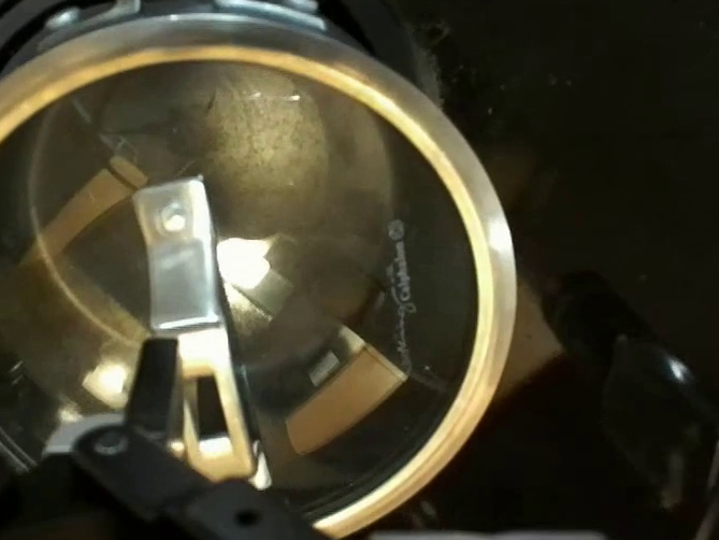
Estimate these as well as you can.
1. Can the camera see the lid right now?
yes
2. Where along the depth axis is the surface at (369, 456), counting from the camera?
I'd estimate 27.4 centimeters.
